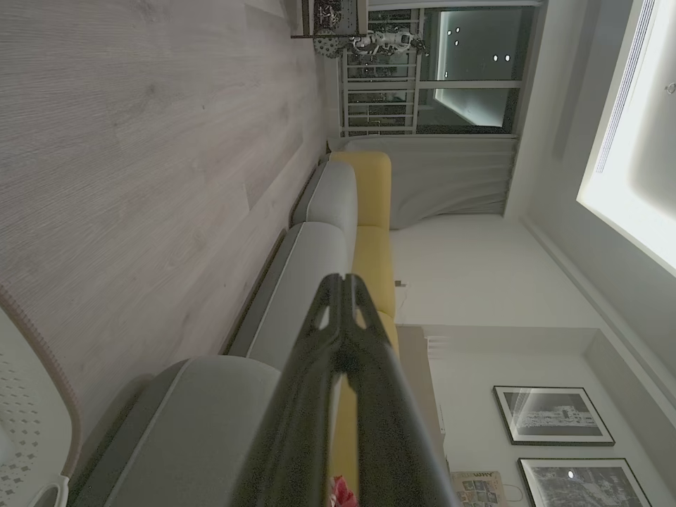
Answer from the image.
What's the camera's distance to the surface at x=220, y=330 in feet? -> 3.8 ft
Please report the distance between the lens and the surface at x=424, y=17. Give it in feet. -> 10.5 ft
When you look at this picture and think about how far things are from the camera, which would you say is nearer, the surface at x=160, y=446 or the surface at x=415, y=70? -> The surface at x=160, y=446
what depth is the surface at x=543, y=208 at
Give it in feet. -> 12.6 ft
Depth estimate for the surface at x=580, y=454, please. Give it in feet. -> 6.5 ft
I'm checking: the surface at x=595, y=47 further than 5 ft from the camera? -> Yes
